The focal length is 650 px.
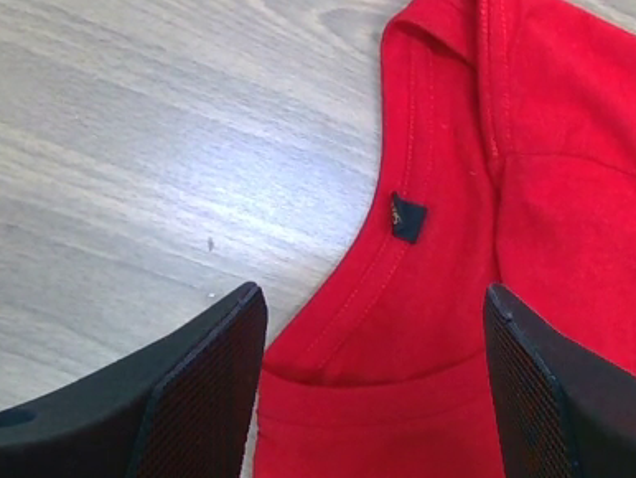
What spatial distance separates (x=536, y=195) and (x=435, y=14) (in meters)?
0.086

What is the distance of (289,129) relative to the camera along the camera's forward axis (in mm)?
271

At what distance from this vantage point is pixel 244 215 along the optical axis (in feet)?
0.885

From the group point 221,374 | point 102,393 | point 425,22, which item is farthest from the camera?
point 425,22

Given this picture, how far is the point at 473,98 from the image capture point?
0.266 meters

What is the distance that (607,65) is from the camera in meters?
0.261

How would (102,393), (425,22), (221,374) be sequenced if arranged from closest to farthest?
(102,393) → (221,374) → (425,22)

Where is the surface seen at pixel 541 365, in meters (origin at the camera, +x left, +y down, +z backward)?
(-0.033, 0.019, -0.093)

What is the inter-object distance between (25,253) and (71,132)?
0.051m

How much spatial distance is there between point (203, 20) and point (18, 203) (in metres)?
0.104

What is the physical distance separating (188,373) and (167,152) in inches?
7.22

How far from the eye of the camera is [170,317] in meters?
0.268

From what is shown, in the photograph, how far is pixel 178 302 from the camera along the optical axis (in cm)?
26.8

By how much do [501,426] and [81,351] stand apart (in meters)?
0.191

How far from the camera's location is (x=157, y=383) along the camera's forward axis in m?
0.093

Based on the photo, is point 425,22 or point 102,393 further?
point 425,22

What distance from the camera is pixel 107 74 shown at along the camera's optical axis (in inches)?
10.69

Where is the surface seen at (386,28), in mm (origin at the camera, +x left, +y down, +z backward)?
(-28, -87, -263)

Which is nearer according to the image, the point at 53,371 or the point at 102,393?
the point at 102,393

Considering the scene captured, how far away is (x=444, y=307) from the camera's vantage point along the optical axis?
26.5cm

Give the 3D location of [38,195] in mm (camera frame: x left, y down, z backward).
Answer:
(110, -18, -269)

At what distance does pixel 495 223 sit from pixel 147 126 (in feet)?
0.488

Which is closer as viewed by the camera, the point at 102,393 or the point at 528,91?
the point at 102,393
